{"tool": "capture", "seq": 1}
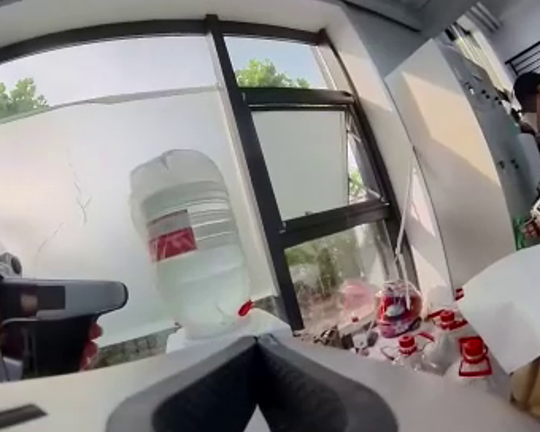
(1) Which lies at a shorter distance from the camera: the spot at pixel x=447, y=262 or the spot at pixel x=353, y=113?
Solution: the spot at pixel x=447, y=262
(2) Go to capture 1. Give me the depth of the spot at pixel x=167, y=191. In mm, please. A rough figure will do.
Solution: 534 millimetres
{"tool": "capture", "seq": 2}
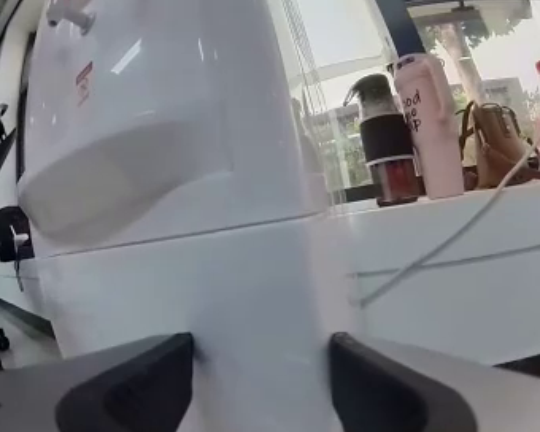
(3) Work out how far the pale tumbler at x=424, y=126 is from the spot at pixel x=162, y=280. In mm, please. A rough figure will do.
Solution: 450 millimetres
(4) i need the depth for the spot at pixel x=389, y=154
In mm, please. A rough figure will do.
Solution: 402 millimetres
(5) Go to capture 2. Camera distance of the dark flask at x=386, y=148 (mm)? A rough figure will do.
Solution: 403 millimetres
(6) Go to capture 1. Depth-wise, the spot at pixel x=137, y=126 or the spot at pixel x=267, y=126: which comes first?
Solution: the spot at pixel x=137, y=126
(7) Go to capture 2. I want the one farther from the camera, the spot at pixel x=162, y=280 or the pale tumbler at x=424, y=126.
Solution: the pale tumbler at x=424, y=126
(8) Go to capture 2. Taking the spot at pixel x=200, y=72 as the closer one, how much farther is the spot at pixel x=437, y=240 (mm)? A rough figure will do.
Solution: 219 millimetres
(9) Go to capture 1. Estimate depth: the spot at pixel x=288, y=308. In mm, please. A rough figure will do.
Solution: 1147 millimetres
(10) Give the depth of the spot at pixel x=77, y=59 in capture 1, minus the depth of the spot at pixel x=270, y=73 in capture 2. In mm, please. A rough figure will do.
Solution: 940 millimetres
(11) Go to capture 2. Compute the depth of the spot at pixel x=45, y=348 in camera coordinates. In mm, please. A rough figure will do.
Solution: 708 millimetres
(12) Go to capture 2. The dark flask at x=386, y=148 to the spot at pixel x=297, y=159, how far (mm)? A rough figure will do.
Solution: 379 millimetres
